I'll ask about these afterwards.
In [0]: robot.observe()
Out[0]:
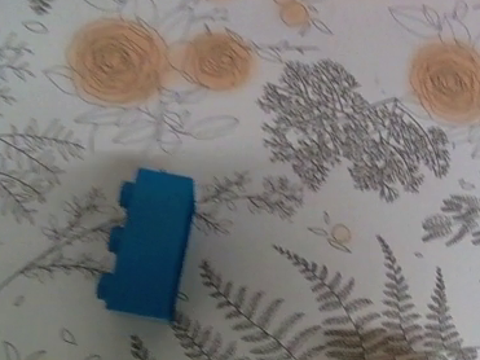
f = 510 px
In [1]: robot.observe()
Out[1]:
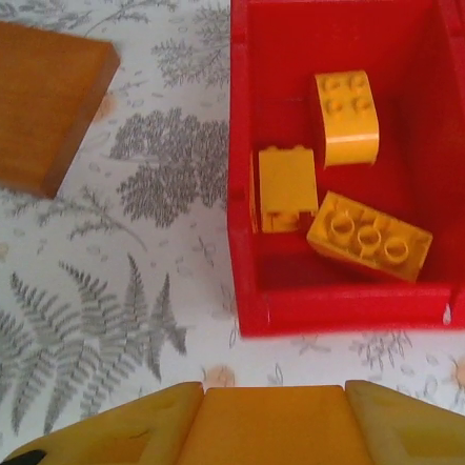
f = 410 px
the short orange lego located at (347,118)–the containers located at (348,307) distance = 11 centimeters
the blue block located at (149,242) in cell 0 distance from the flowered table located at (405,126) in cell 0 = 12 centimeters
